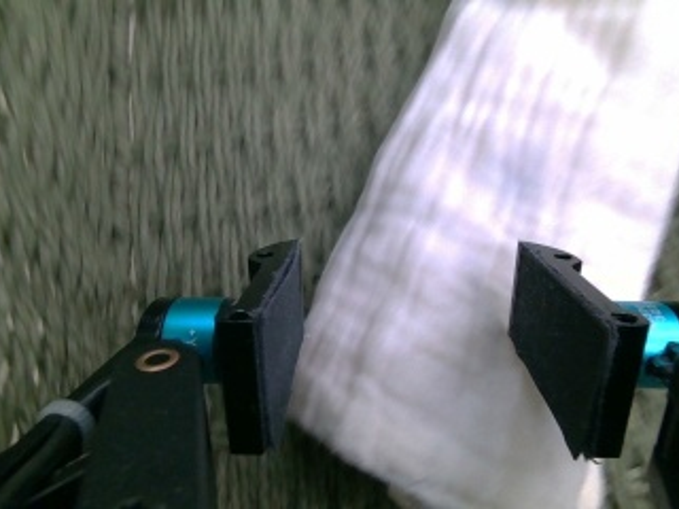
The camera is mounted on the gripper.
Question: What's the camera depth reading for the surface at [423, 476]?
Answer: 5 inches

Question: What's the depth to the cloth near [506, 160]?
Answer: 5 inches

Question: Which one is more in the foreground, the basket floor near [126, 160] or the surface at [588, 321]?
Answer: the surface at [588, 321]

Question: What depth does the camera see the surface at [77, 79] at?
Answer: 5 inches

